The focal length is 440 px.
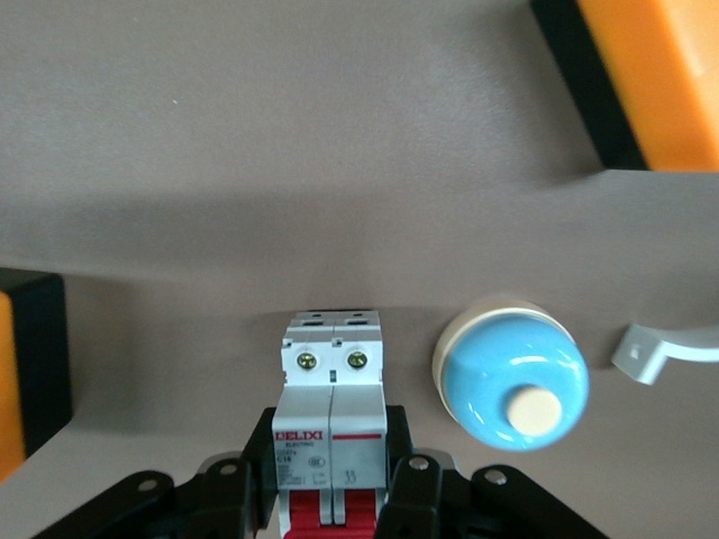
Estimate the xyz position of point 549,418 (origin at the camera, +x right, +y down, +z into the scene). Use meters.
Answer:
(0.071, 0.056, 0.164)

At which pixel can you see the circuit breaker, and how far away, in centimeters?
(333, 404), 14.3 centimeters

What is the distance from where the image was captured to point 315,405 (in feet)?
0.466

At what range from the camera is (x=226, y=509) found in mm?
93

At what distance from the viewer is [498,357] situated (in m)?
0.171

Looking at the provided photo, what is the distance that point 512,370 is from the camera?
0.551 ft

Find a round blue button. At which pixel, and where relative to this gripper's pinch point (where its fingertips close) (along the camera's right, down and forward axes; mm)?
(510, 376), offset (68, -19, 4)

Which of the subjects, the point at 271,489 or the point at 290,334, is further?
the point at 290,334

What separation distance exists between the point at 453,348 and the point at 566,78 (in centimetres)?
11.9

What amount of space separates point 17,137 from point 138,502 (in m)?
0.166

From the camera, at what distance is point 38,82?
0.177m

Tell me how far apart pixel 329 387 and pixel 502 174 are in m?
0.113

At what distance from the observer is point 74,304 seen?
0.654 feet

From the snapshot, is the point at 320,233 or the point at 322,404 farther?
the point at 320,233

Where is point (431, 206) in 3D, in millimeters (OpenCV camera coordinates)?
(30, -28, 188)

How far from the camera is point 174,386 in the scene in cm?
20.9

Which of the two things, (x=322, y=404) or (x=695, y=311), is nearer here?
(x=322, y=404)

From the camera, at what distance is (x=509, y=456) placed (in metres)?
0.217

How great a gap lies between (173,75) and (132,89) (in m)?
0.018
